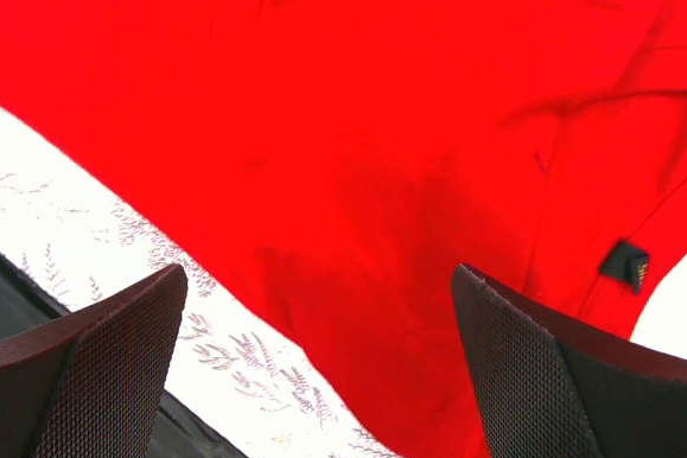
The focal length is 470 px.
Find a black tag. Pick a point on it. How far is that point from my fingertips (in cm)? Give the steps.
Where the fingertips would meet: at (317, 275), depth ≈ 14.9 cm
Black tag: at (625, 264), depth ≈ 19.2 cm
Forward = object depth - fingertip depth = 19.2 - 14.9 = 4.3 cm
Right of the fingertips ≈ 12.8 cm
Down from the fingertips ≈ 0.1 cm
Distance = sqrt(forward^2 + right^2 + down^2) = sqrt(4.3^2 + 12.8^2 + 0.1^2) = 13.5 cm
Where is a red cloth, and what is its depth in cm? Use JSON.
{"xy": [351, 112], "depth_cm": 21.8}
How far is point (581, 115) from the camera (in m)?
0.192
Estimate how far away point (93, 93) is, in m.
0.258
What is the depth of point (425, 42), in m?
0.205
